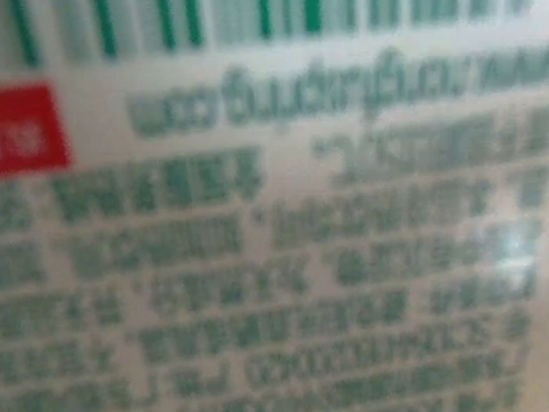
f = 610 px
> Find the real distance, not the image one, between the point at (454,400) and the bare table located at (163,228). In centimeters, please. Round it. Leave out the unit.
no bare table in view
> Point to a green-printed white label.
(265,271)
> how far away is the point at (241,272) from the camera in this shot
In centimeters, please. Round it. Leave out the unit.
5
